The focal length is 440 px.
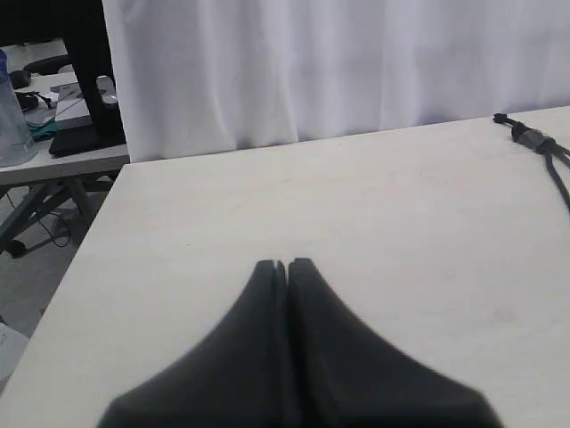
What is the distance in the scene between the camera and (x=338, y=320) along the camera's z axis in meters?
0.083

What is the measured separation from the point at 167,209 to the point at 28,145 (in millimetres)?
406

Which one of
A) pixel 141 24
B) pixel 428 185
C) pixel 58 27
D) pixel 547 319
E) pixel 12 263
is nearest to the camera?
pixel 547 319

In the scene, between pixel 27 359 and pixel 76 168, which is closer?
pixel 27 359

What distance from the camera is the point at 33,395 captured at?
0.329m

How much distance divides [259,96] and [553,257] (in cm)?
41.7

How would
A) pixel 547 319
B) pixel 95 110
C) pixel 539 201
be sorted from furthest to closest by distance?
pixel 95 110 → pixel 539 201 → pixel 547 319

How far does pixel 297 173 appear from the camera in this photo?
0.595 meters

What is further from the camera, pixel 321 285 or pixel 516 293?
pixel 516 293

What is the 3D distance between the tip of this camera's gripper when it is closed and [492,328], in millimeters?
279

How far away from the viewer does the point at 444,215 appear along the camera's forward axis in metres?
0.475

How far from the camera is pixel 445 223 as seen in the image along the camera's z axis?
0.462m

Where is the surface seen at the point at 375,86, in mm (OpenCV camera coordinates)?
(137, -160, 657)

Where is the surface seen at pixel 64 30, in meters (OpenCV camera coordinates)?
(-0.349, -0.260, 0.706)

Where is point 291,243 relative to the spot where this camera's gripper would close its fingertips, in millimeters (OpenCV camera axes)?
(7, 20, 338)

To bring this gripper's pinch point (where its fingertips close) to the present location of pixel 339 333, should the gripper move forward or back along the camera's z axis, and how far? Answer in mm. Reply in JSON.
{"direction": "back", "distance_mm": 42}

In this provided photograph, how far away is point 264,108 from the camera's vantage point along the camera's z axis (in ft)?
2.127

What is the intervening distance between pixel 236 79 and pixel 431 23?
286 millimetres

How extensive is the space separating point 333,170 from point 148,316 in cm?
30.9

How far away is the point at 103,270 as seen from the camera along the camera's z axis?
451 mm

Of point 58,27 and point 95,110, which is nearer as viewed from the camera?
point 58,27

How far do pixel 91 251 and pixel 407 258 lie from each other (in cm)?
33.5

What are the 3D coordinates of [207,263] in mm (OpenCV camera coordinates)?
(-77, 70, 444)

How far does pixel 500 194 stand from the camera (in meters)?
0.497

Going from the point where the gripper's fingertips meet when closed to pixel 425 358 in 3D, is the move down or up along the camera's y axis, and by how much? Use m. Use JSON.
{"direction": "down", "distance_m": 0.088}

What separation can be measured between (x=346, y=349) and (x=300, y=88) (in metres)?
0.607

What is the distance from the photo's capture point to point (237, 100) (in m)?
0.644
